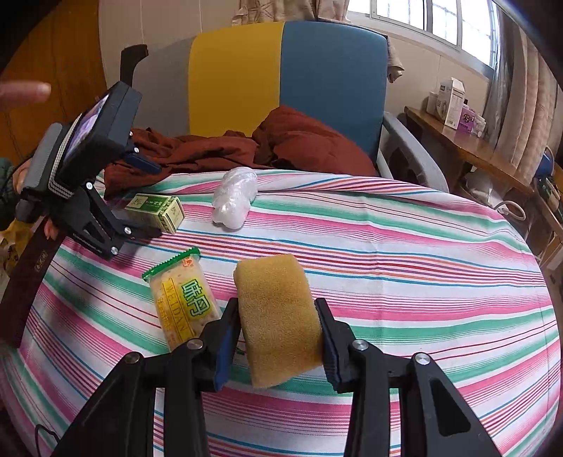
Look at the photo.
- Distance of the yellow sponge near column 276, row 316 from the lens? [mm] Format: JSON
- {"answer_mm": 99}
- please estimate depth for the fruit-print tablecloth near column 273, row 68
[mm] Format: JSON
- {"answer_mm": null}
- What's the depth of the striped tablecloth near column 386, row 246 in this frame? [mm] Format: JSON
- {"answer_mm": 204}
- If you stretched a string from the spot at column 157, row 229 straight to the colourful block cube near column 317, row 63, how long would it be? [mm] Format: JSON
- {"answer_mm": null}
